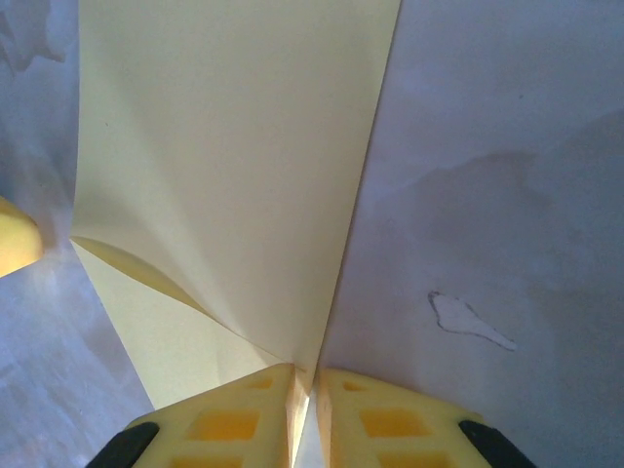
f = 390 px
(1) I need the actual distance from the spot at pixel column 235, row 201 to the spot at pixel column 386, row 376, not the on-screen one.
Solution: Just about 2.1 inches.
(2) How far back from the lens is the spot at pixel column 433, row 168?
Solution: The depth is 2.7 inches.
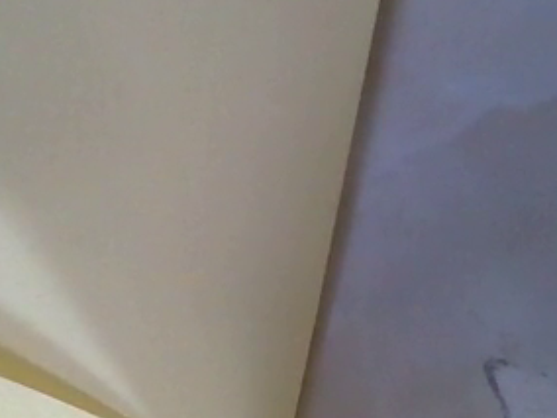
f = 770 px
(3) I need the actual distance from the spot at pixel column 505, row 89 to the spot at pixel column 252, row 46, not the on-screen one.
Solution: Just about 1.0 inches.
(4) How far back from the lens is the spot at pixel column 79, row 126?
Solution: The depth is 3.5 inches.
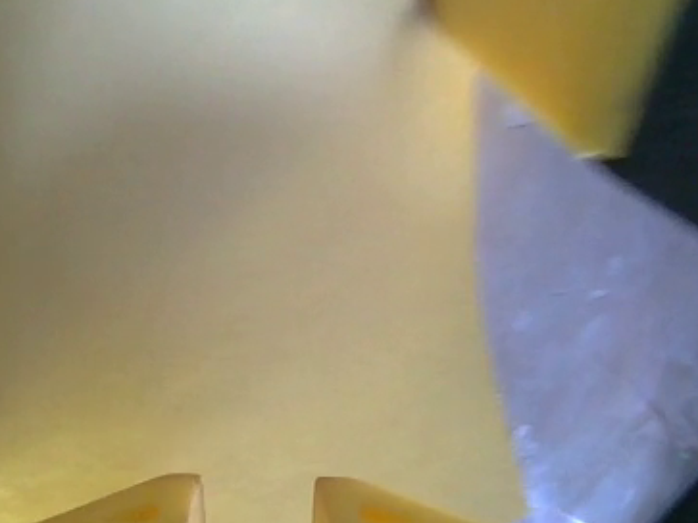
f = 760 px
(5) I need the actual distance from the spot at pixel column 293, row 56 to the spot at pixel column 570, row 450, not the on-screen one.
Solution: Just about 7.0 inches.
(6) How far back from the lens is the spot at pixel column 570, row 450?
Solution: The depth is 9.5 inches.
